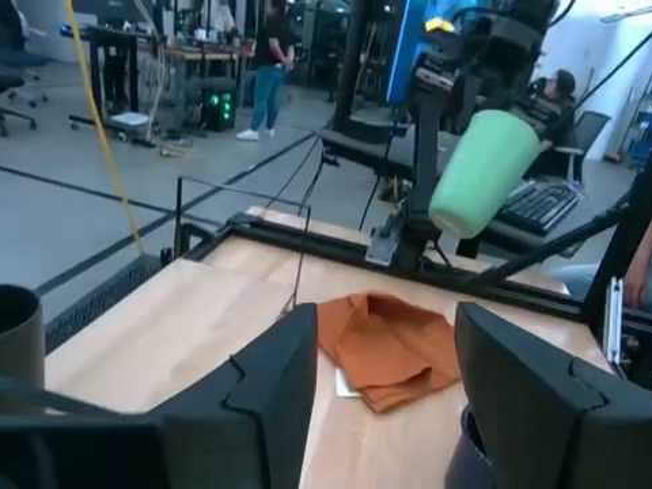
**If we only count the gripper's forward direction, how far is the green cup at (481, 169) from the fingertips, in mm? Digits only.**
346

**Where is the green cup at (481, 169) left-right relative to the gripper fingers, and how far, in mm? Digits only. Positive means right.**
122

